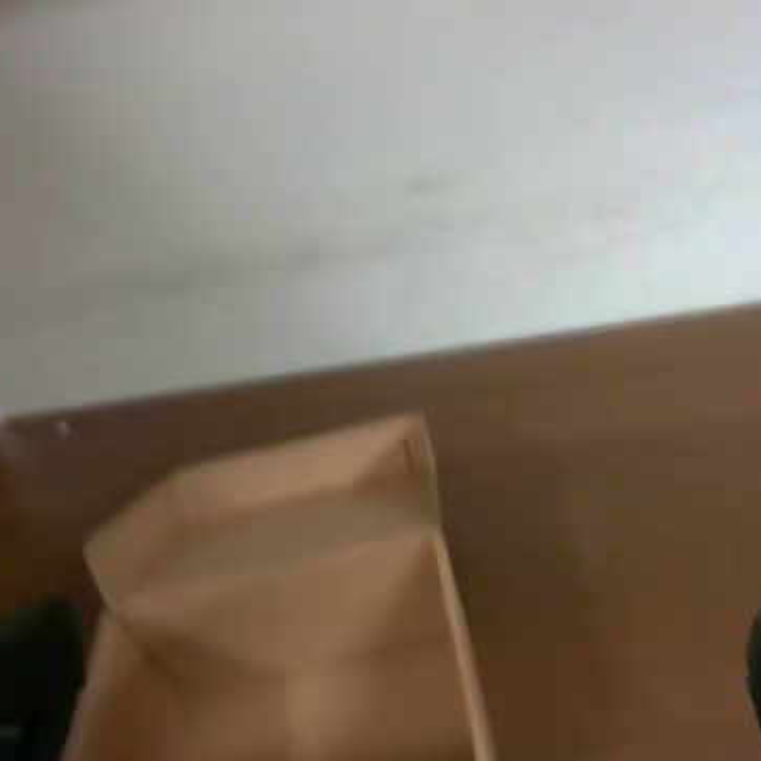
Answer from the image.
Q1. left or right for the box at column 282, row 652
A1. Left.

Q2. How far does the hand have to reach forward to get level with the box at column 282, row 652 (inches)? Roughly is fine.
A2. Around 9 inches.

